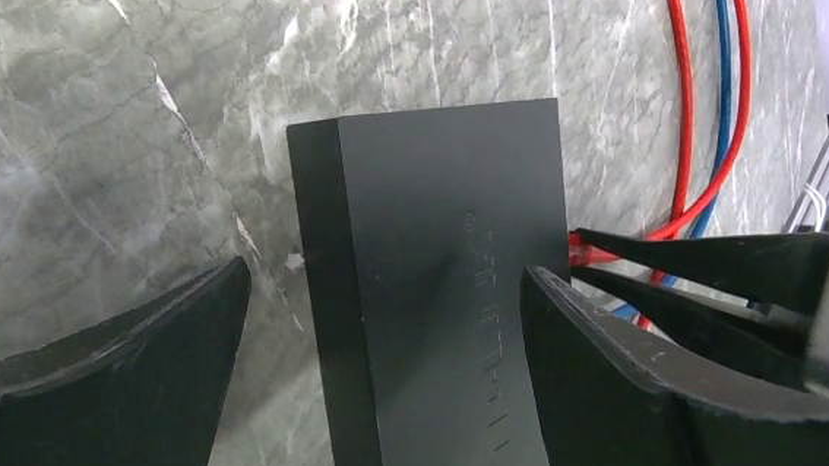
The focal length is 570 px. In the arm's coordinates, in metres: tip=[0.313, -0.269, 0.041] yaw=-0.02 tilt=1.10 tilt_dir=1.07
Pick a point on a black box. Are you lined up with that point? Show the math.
Black box: pixel (429, 206)
Where the gripper would land if lowered straight down: (369, 276)
Offset right in the picture ≈ 0.022 m
Offset up in the picture ≈ 0.019 m
Picture right, in the arm's axes = (cos(yaw), sin(yaw)) = (cos(-0.02), sin(-0.02)) = (1.000, -0.020)
Picture up, in the arm's axes = (-sin(yaw), cos(yaw)) = (0.020, 1.000)
Move = offset right * picture right + offset up * picture up = 0.022 * (1.000, -0.020) + 0.019 * (0.020, 1.000) = (0.022, 0.019) m
Goal = tip + move = (0.313, -0.269) + (0.022, 0.019) = (0.335, -0.250) m
Length of the move = sqrt(0.022^2 + 0.019^2) = 0.029 m
Lined up (within 0.02 m)? 0.029 >= 0.02, so no
